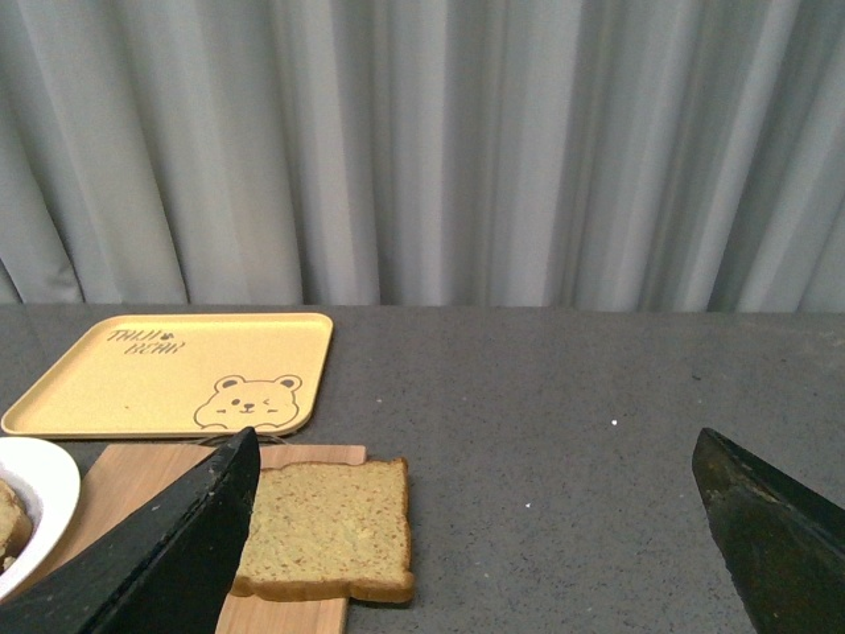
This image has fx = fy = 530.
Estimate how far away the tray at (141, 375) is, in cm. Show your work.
True size: about 31.0 cm
Edges: (42, 378), (321, 373)
Apparent size = sqrt((321 - 42)^2 + (378 - 373)^2) = 279 px
Depth = focal length * true size / apparent size = 530 * 31.0 / 279 = 58.9 cm
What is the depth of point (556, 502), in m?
0.438
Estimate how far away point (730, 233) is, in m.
0.705
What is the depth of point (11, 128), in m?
0.631
